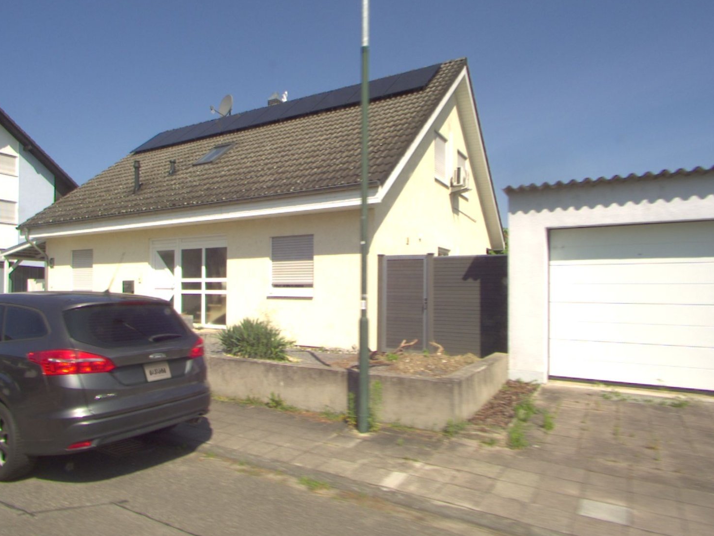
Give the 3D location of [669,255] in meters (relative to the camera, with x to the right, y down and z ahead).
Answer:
(4.29, -0.16, 7.03)

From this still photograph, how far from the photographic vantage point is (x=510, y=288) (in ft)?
25.2

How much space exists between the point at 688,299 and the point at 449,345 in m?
3.48

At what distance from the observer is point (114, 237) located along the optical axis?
13.1 m

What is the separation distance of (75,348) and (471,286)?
6.57m

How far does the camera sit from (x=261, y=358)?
7.24 metres

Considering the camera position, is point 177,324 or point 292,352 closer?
point 177,324

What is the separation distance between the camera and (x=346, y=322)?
954cm

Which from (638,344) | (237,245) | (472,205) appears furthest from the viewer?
(472,205)

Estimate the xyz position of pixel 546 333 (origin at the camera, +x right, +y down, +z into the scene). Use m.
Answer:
(2.83, 0.95, 7.43)

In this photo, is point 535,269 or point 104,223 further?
point 104,223

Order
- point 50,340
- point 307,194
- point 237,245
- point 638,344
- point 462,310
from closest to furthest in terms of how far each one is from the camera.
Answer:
point 50,340
point 638,344
point 462,310
point 307,194
point 237,245

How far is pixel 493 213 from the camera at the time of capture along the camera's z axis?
1724 cm

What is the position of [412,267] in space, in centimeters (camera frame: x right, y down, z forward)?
(102, 0, 914)

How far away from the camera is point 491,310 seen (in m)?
8.40

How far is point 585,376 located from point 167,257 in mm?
10197

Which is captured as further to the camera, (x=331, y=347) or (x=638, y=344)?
(x=331, y=347)

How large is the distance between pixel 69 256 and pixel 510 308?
13.0 meters

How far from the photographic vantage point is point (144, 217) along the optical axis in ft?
38.2

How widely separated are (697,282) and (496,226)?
10.9 metres

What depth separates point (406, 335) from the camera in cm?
912

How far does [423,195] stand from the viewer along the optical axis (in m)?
11.7

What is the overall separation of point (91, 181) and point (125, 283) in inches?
227
